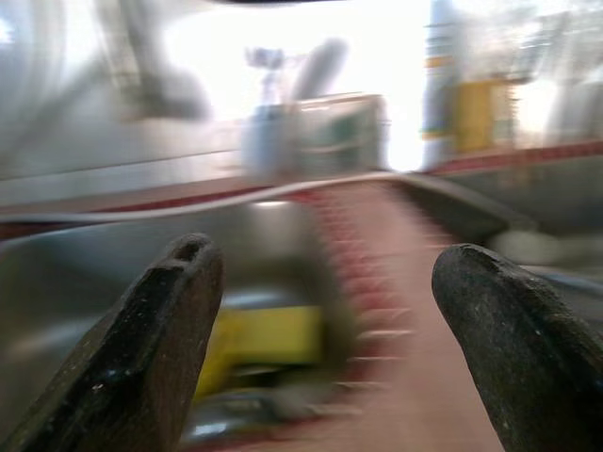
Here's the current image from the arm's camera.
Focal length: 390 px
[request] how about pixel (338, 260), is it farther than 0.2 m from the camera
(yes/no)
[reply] yes
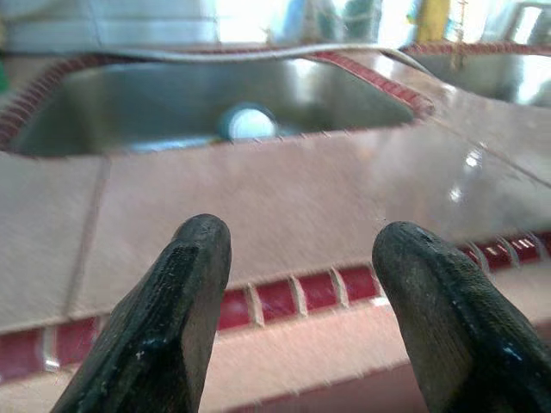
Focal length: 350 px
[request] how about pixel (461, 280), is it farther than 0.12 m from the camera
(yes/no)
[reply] no
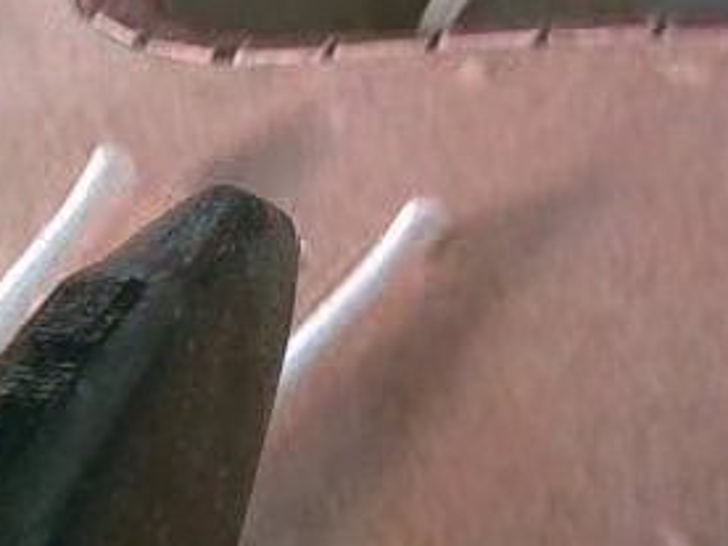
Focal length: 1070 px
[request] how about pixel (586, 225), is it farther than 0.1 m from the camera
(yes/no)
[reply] yes
